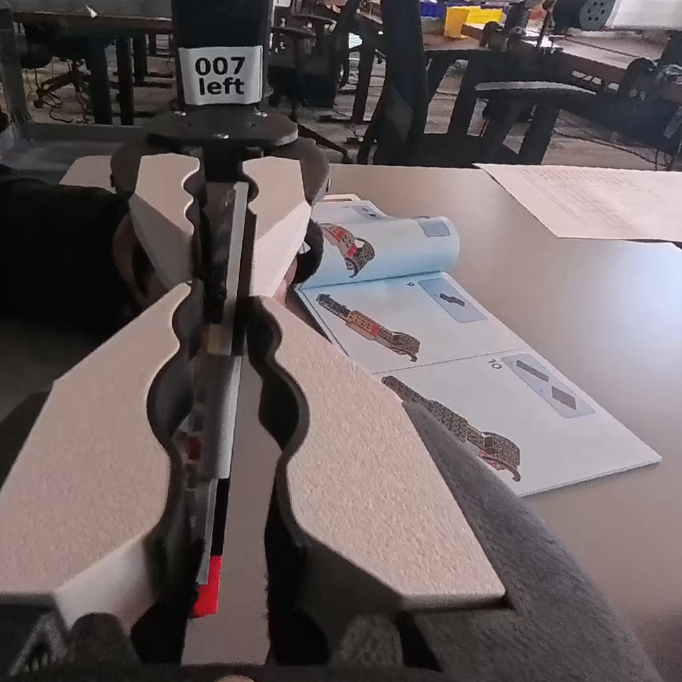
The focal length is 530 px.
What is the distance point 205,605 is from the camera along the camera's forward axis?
0.480ft

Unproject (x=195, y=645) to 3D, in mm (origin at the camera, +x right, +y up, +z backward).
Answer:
(-54, -110, -187)

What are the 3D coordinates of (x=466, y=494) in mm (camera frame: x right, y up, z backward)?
(17, -22, -83)

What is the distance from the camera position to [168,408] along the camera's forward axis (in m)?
0.096

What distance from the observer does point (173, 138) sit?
0.224 meters

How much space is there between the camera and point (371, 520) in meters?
0.076

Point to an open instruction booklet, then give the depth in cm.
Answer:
[460, 360], 35.5 cm

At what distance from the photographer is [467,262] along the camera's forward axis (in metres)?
0.473

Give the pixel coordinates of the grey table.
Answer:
[632,360]

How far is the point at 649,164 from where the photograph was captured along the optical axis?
387.4 centimetres

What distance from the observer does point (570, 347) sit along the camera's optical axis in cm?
38.9

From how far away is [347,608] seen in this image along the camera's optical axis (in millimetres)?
70

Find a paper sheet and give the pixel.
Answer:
(619, 202)

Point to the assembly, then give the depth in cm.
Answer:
[215, 429], 13.4 cm

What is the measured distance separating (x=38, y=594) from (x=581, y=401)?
13.00 inches
